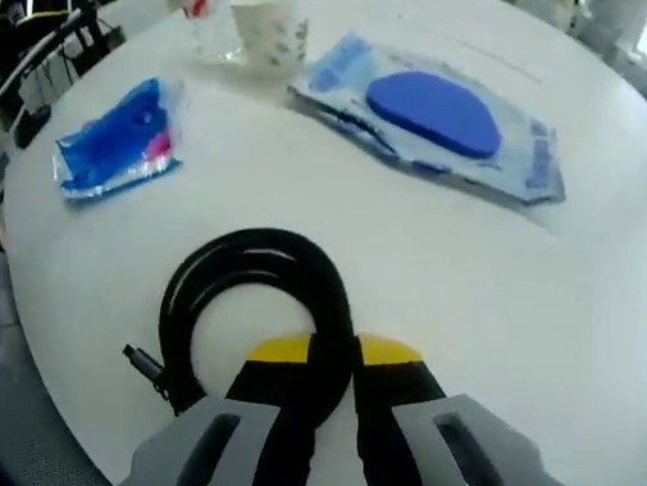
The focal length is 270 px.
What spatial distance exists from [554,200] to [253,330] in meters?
0.195

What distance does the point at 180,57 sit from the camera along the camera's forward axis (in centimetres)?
25.7

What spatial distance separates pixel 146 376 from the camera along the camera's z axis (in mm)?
115

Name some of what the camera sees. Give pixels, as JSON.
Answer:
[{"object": "coiled black cable", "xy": [254, 303]}]

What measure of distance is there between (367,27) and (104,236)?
35.9 centimetres

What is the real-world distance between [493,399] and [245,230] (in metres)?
0.165

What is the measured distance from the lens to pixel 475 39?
258 mm

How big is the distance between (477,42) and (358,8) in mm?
187

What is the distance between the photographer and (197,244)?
0.486 ft

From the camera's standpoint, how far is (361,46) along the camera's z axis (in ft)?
0.655

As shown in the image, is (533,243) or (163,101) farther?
(163,101)

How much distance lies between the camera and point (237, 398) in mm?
67

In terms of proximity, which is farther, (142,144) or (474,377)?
(142,144)

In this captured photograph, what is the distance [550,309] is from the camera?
119mm

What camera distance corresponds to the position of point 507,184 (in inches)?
5.77

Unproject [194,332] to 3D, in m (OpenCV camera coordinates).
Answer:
(-0.068, 0.049, 0.128)

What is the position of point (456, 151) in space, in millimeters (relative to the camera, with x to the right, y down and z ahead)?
(92, -61, 164)
